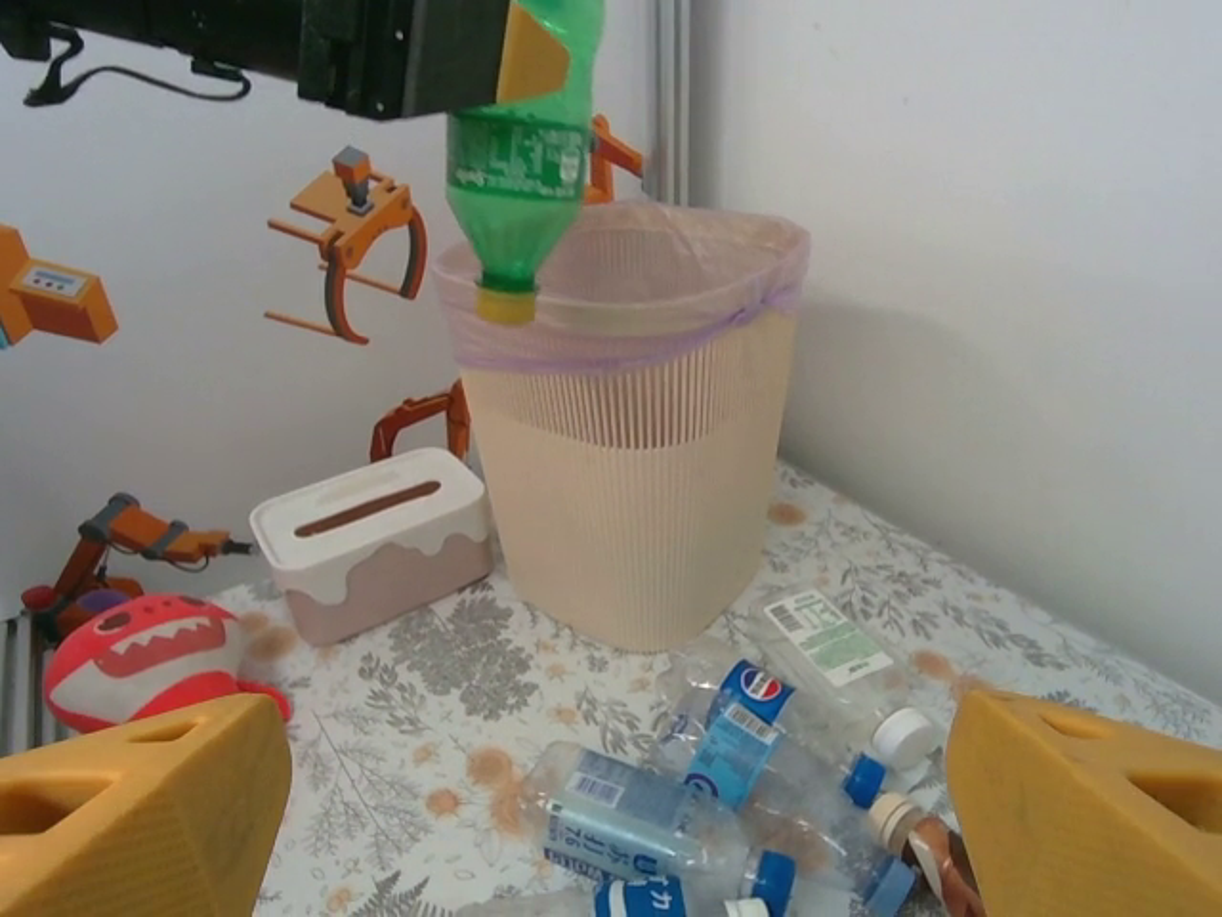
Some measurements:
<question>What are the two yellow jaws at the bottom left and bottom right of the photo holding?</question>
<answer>They are open and not holding anything.</answer>
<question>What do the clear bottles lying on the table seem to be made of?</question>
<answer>Clear plastic</answer>
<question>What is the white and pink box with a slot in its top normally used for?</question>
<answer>Holding and dispensing tissues</answer>
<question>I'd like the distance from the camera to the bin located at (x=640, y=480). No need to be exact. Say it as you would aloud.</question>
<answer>fifty-two centimetres</answer>
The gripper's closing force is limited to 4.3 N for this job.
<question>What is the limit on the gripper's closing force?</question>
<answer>4.3 N</answer>
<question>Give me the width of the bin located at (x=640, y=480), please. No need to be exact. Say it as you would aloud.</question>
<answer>twenty-five centimetres</answer>
